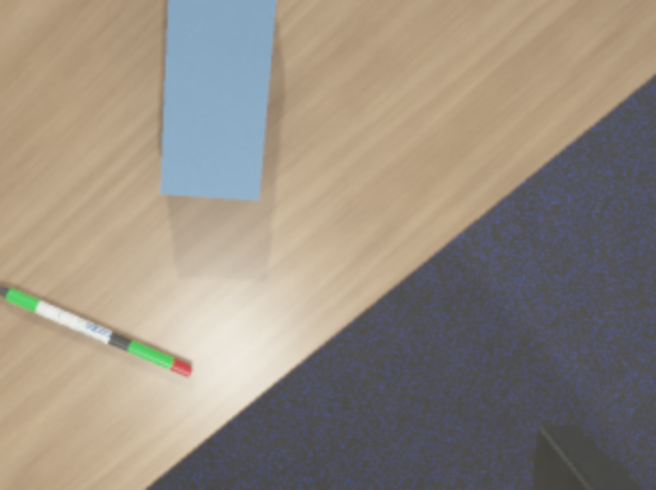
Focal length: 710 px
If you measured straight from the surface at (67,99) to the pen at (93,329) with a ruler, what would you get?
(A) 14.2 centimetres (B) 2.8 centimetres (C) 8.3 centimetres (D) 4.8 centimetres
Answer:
(A) 14.2 centimetres
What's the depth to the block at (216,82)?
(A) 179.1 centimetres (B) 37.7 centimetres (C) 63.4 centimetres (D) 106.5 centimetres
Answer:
(B) 37.7 centimetres
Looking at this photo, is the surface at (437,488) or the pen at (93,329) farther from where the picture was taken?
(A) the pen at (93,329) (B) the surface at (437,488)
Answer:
(B) the surface at (437,488)
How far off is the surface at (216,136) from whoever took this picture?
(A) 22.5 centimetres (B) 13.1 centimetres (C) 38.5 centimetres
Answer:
(C) 38.5 centimetres
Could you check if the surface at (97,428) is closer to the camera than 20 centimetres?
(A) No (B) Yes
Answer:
(A) No
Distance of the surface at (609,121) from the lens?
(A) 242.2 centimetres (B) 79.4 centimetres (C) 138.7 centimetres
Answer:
(C) 138.7 centimetres
